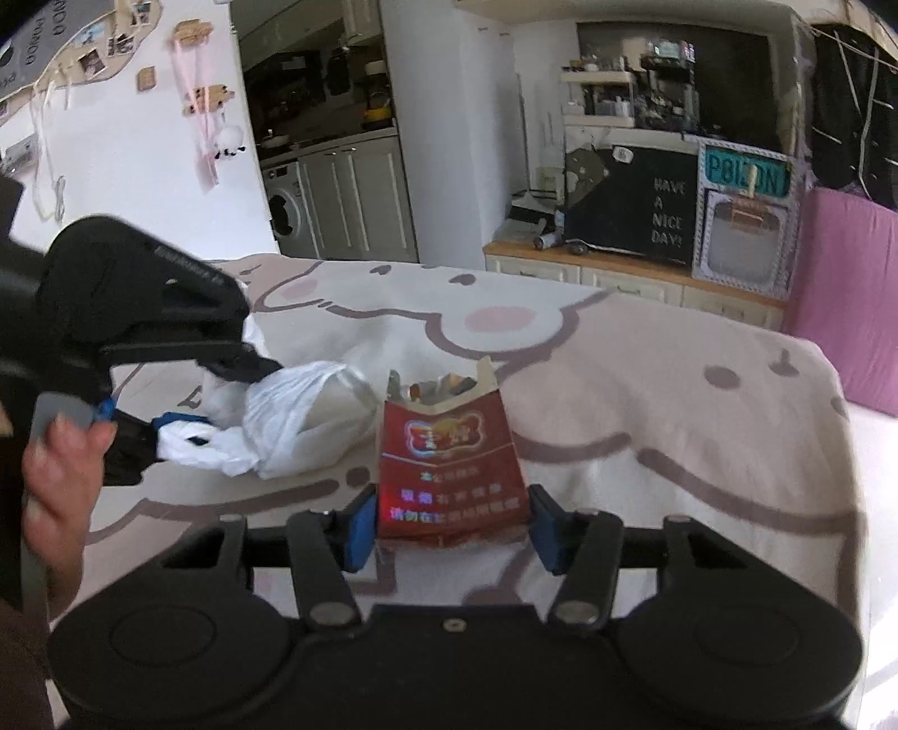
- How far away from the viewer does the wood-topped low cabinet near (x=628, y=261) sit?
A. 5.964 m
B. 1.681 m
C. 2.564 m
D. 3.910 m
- B. 1.681 m
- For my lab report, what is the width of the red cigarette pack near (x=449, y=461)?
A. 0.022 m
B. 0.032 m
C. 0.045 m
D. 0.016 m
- C. 0.045 m
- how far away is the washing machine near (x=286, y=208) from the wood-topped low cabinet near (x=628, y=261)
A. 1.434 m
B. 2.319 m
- B. 2.319 m
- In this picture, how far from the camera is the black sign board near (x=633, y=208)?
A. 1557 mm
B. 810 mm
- A. 1557 mm
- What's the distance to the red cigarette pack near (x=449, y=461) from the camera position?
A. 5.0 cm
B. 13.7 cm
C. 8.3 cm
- B. 13.7 cm
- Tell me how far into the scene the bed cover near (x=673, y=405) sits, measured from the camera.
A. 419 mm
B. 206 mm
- B. 206 mm
